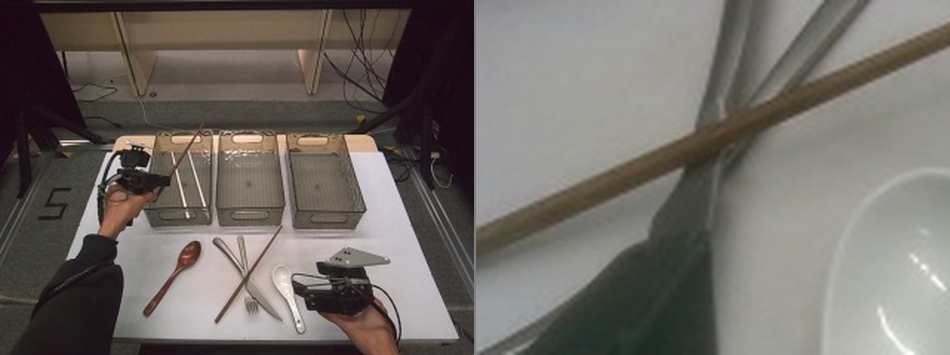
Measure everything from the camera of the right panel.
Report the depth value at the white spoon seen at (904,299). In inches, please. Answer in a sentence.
The white spoon seen at (904,299) lies at roughly 6.7 in from the camera.

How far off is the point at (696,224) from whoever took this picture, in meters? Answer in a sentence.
Measured from the camera, the point at (696,224) is 0.216 m away.

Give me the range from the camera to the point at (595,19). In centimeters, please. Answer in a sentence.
The point at (595,19) lies at roughly 28.8 cm from the camera.

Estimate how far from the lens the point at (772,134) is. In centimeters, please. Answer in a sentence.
From the viewpoint of this photo, the point at (772,134) is 23.1 cm away.

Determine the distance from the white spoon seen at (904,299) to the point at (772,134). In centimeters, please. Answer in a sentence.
The direct distance between the white spoon seen at (904,299) and the point at (772,134) works out to 7.6 cm.

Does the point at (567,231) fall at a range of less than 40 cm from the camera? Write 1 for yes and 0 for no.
1

